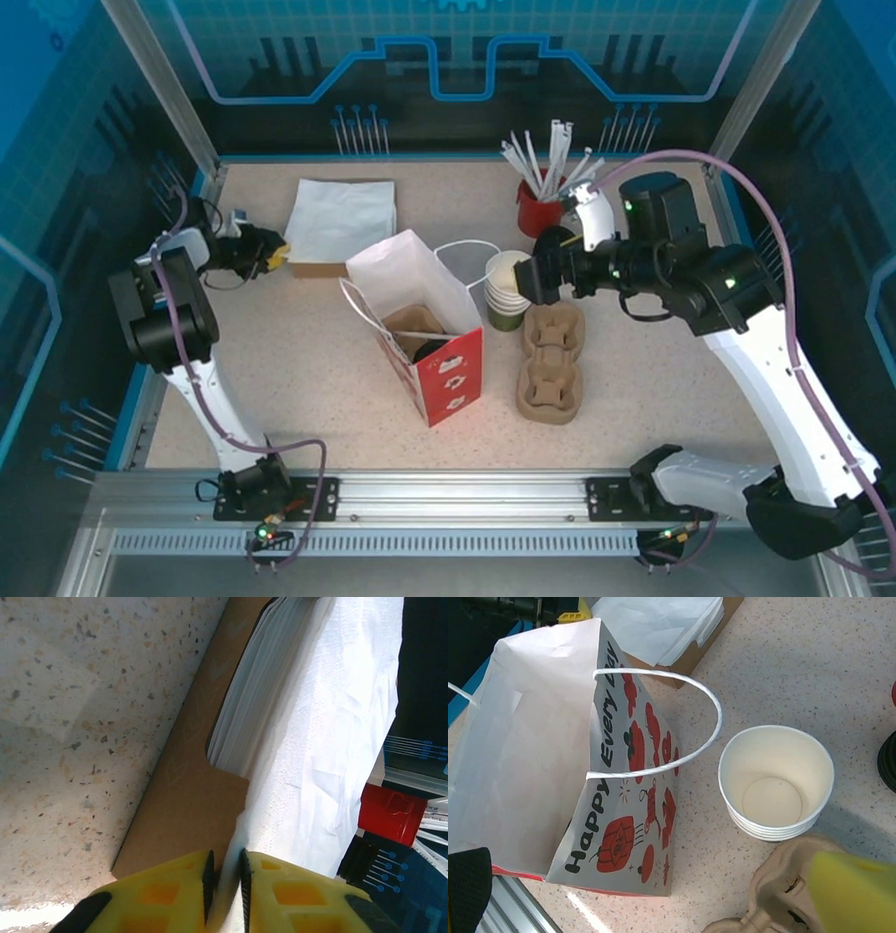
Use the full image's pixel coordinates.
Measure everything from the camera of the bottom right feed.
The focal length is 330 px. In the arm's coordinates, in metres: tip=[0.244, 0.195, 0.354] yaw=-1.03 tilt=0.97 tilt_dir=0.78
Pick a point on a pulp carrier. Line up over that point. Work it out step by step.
Pulp carrier: pixel (764, 919)
Spot straight below the gripper: (740, 900)
Offset right in the picture: about 0.026 m
Offset up in the picture: about -0.018 m
Picture right, in the arm's axes = (cos(yaw), sin(yaw)) = (cos(-1.03), sin(-1.03)) = (0.515, -0.857)
Picture up, in the arm's axes = (-sin(yaw), cos(yaw)) = (0.857, 0.515)
Move = offset right * picture right + offset up * picture up = 0.026 * (0.515, -0.857) + (-0.018) * (0.857, 0.515) = (-0.002, -0.032) m
Goal = tip + move = (0.244, 0.195) + (-0.002, -0.032) = (0.242, 0.163) m
Length of the move = sqrt((-0.002)^2 + (-0.032)^2) = 0.032 m
Lined up already (within 0.02 m)? 0.032 >= 0.02, so no
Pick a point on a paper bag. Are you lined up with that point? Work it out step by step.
Paper bag: pixel (539, 751)
Spot straight below the gripper: (740, 900)
Offset right in the picture: about -0.185 m
Offset up in the picture: about 0.150 m
Picture right, in the arm's axes = (cos(yaw), sin(yaw)) = (cos(-1.03), sin(-1.03)) = (0.515, -0.857)
Picture up, in the arm's axes = (-sin(yaw), cos(yaw)) = (0.857, 0.515)
Move = offset right * picture right + offset up * picture up = -0.185 * (0.515, -0.857) + 0.150 * (0.857, 0.515) = (0.033, 0.236) m
Goal = tip + move = (0.244, 0.195) + (0.033, 0.236) = (0.277, 0.431) m
Length of the move = sqrt(0.033^2 + 0.236^2) = 0.238 m
Lined up (within 0.02 m)? 0.238 >= 0.02, so no
